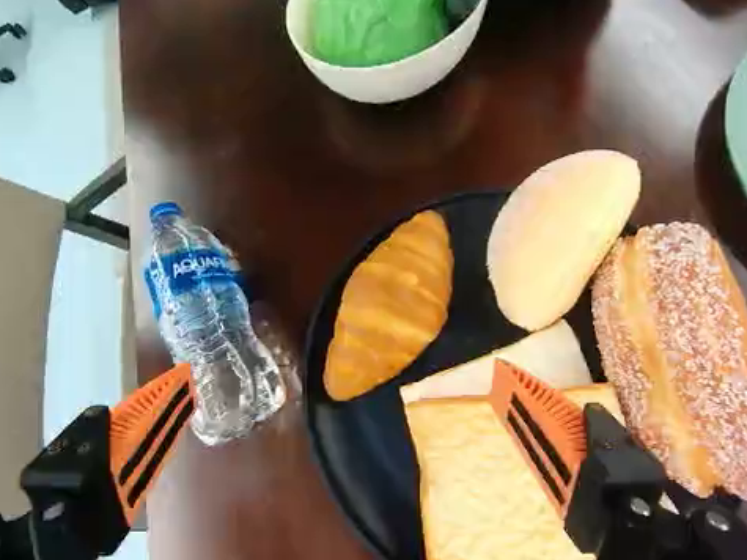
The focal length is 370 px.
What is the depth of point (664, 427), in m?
0.174
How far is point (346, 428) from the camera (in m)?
0.249
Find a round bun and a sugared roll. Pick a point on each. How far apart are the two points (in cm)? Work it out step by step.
Round bun: at (562, 241), depth ≈ 20.6 cm
Sugared roll: at (700, 357), depth ≈ 16.4 cm
Offset across the image ≈ 6.8 cm
Depth offset = 20.6 − 16.4 = 4.2 cm
Distance = √(offset across the image² + depth offset²) = √(6.8² + 4.2²) = 8.0 cm
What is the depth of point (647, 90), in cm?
27.9
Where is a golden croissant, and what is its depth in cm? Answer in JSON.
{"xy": [395, 307], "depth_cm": 23.1}
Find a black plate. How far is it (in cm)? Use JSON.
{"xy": [348, 491], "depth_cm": 23.5}
